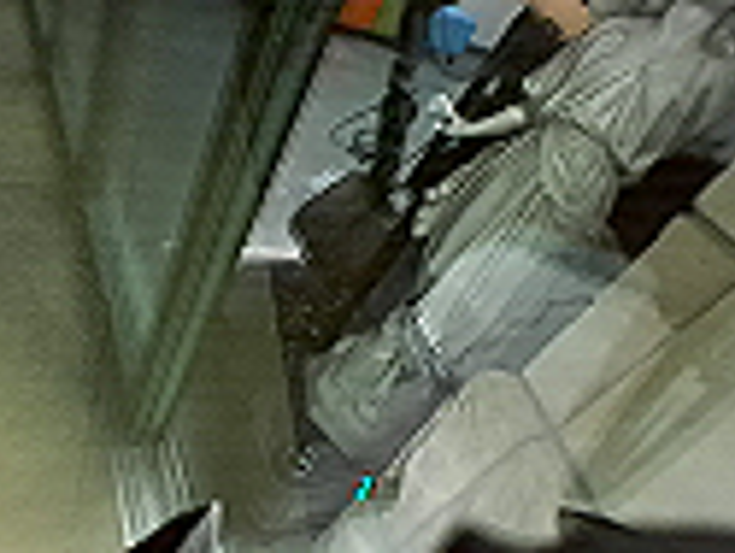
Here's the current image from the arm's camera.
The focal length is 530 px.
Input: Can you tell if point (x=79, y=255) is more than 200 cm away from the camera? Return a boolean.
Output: false
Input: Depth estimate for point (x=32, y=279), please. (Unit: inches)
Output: 52.6 in
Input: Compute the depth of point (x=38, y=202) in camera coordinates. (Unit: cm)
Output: 140.6 cm
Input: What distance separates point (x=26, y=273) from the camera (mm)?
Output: 1334 mm
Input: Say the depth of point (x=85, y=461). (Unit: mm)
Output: 1200 mm
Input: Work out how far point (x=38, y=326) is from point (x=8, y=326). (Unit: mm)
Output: 66 mm
